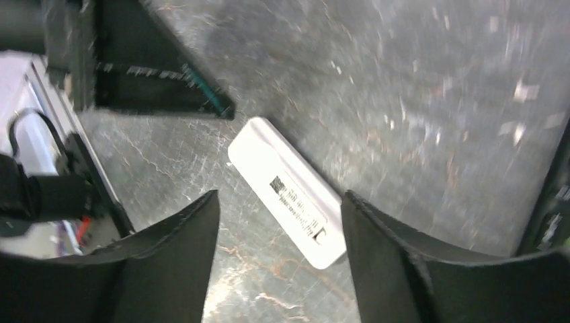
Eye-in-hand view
Input: how far left or right do the fingers have to go to be in line with the white remote
Reply in plain English.
Output: Around 0.015m right.
Input: Robot, how far forward along the approach axis is the white remote from your fingertips? Reply in plain English.
Output: 0.032m in the pointing direction.
